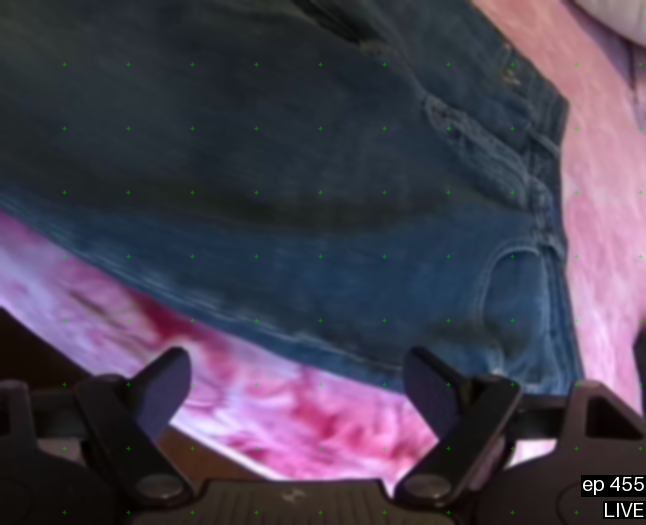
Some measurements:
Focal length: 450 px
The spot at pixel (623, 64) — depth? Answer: 75.5 centimeters
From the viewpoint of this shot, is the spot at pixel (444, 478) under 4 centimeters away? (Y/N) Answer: N
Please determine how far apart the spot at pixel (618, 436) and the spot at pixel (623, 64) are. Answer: 101.6 centimeters
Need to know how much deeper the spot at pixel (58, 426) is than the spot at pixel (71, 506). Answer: 2.6 centimeters
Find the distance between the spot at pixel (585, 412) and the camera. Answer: 7.5 centimeters
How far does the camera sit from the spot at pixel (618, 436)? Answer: 7.0 centimeters
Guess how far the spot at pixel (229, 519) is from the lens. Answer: 5.2 centimeters
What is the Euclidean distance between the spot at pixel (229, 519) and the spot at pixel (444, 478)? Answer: 3.2 centimeters
